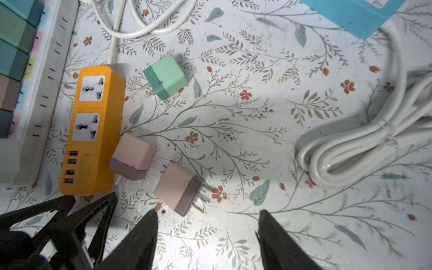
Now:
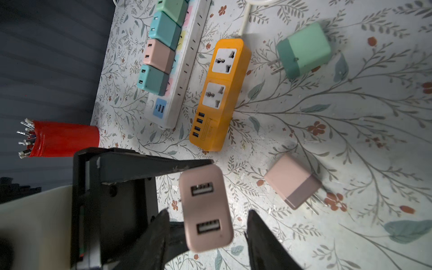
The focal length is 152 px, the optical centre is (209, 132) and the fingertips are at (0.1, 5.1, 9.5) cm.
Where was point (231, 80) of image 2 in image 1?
[105, 107]
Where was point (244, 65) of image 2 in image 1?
[119, 91]
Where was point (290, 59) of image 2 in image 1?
[156, 82]
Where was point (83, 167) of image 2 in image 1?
out of view
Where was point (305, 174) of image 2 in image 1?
[189, 177]
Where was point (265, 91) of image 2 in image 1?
[145, 114]
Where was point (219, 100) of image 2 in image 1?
[94, 130]
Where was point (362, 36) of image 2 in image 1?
[203, 66]
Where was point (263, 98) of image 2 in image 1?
[144, 120]
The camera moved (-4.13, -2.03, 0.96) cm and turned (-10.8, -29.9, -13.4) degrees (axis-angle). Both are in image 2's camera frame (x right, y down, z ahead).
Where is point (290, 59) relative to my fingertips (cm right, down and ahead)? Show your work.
Match in image 1: (156, 82)
Lens distortion: small
With the camera's turn undone = (156, 82) rotated by (10.8, 29.9, 13.4) degrees = (254, 47)
Parallax in x = 254 - 290 = -36 px
Pixels from centre = 254 - 209 = 45 px
Depth = (focal length * move right - pixels from centre * move ahead) / parallax = (152 * (-4.13) - 45 * 0.96) / (-36) = (-627.76 - 43.2) / (-36) = -670.96 / (-36) = 18.6 cm
Right of the camera ≈ 10.0 cm
Down from the camera ≈ -8.4 cm
Offset = (right, down, depth) - fingertips = (10.0, -8.4, 18.6) - (0.1, 5.1, 9.5) = (9.9, -13.5, 9.1) cm
Would closing now pinch that exact spot? no
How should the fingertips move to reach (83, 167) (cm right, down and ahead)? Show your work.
Match in image 1: out of view, so can't triangulate
Depth ≈ 12.5 cm
Right of the camera ≈ -10.3 cm
Down from the camera ≈ 2.7 cm
Offset = (right, down, depth) - fingertips = (-10.3, 2.7, 12.5) - (0.1, 5.1, 9.5) = (-10.4, -2.4, 3.0) cm
Would closing now pinch that exact spot? no
